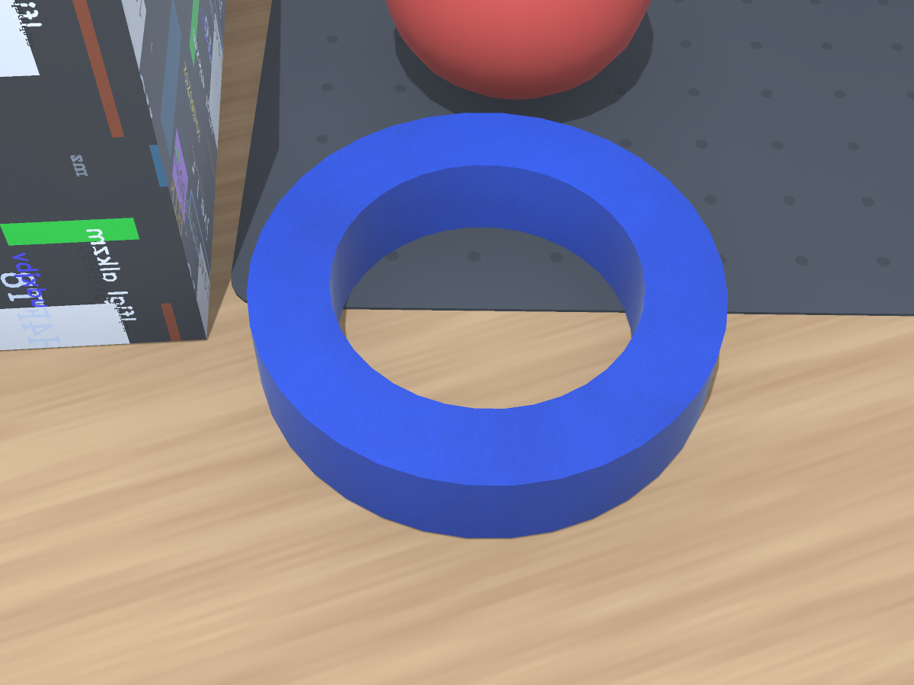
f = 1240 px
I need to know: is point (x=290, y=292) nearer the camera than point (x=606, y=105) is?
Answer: Yes.
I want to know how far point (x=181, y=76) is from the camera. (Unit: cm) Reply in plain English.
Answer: Seen from the camera, point (x=181, y=76) lies at a depth of 29.8cm.
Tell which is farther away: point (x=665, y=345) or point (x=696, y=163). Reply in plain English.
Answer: From the camera's viewpoint, the farther of point (x=665, y=345) and point (x=696, y=163) is point (x=696, y=163).
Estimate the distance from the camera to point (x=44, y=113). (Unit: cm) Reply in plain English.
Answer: The distance between the camera and point (x=44, y=113) comes out to 25.2cm.
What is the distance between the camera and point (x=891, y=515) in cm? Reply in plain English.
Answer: Point (x=891, y=515) has a depth from the camera of 28.9cm.
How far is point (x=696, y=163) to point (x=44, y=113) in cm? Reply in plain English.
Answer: A string stretched from point (x=696, y=163) to point (x=44, y=113) would measure 18.5cm.
